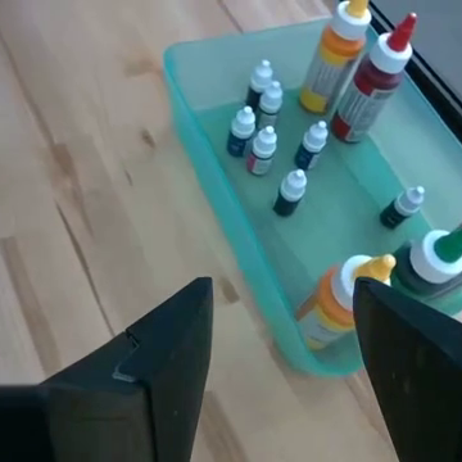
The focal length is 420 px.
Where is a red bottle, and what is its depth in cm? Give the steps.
Position in the image: (379, 75)
Edge pixels: (359, 67), (395, 86)
Apparent size = √((395 − 359)² + (86 − 67)²) = 41 px
Physical size ≈ 3.1 cm
Depth = focal length × physical size / apparent size = 420 × 3.1 / 41 = 31.8 cm
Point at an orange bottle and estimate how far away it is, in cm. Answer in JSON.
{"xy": [325, 312], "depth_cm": 22.1}
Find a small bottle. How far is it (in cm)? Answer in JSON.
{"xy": [243, 127], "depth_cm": 31.7}
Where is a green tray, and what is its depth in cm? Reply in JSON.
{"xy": [411, 154], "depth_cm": 38.5}
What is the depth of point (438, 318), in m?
0.08
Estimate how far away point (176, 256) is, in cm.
30.0
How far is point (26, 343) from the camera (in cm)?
25.6
